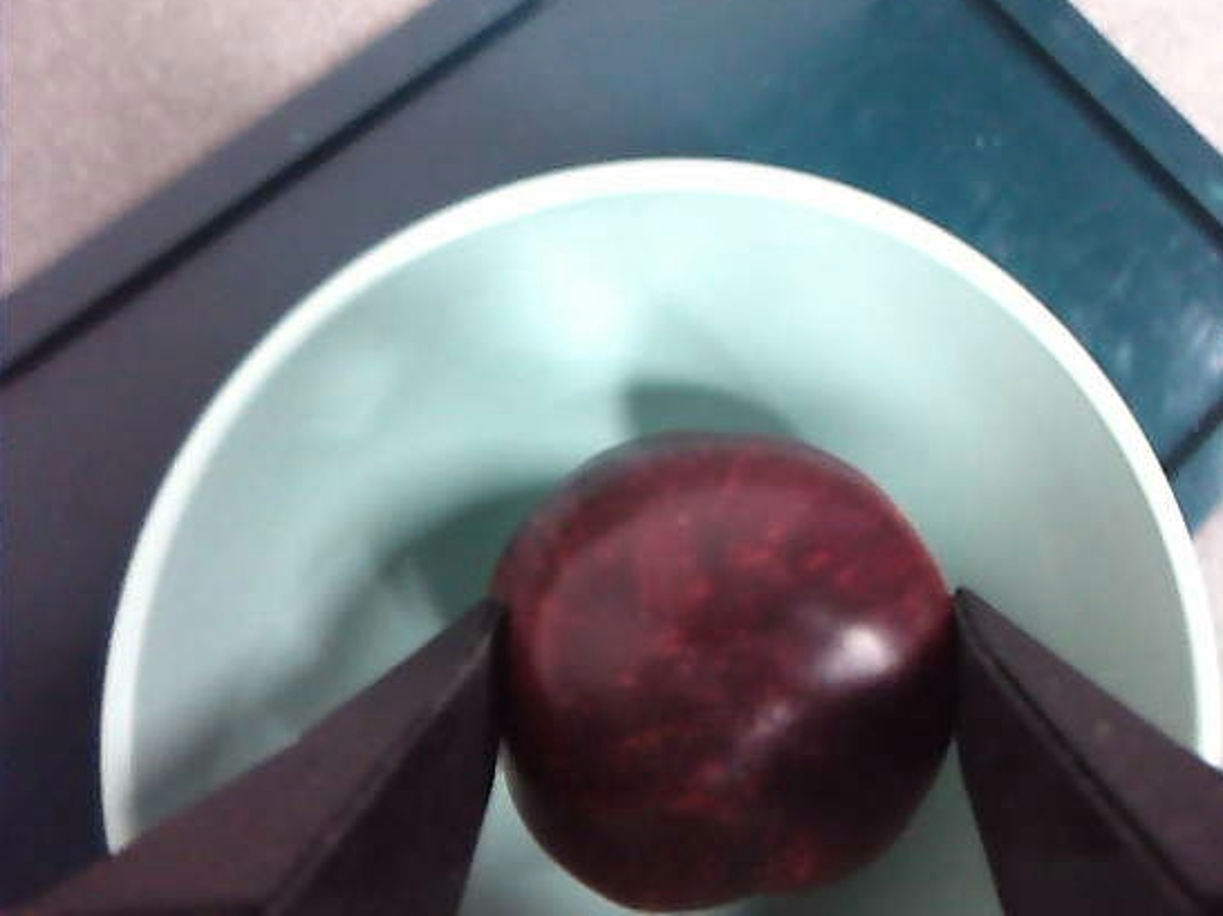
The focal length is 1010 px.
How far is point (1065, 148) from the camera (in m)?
0.202
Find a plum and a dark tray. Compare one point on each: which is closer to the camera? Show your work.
Plum: at (726, 704), depth ≈ 10.2 cm
Dark tray: at (939, 41), depth ≈ 20.4 cm
Compare the depths: 10.2 < 20.4
Closer: plum
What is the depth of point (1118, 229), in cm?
19.9
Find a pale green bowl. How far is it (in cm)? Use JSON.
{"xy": [670, 312], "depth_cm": 14.9}
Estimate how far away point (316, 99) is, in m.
0.179
